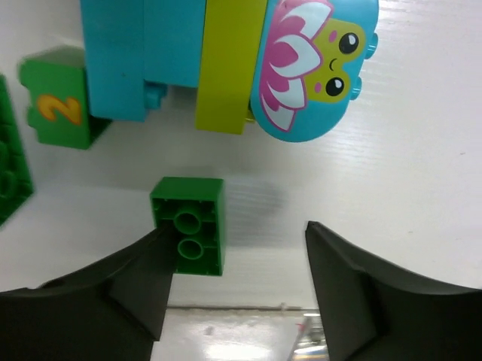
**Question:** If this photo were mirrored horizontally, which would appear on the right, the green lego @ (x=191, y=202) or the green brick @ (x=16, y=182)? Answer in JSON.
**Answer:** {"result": "the green brick"}

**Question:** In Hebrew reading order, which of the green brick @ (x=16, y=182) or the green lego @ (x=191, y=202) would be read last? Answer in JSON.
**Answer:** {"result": "the green brick"}

